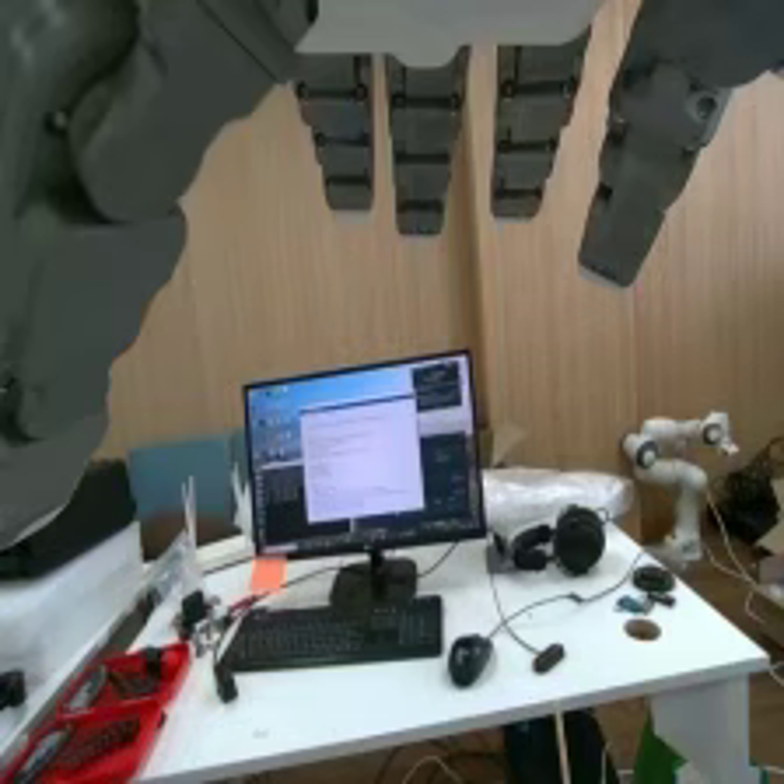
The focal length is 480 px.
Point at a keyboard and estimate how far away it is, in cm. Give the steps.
Position in the image: (407, 631)
Edge pixels: (231, 643), (440, 626)
Span in the image = √((440 − 231)² + (643 − 626)²) = 210 px
True span ≈ 41.8 cm
Depth = focal length × true span / span in the image = 480 × 41.8 / 210 = 95.5 cm
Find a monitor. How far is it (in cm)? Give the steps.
Position in the image: (372, 460)
Edge pixels: (255, 491), (478, 469)
Span in the image = √((478 − 255)² + (491 − 469)²) = 224 px
True span ≈ 50.6 cm
Depth = focal length × true span / span in the image = 480 × 50.6 / 224 = 108.4 cm
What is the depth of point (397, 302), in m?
2.675
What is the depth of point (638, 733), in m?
1.540
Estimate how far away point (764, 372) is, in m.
2.709
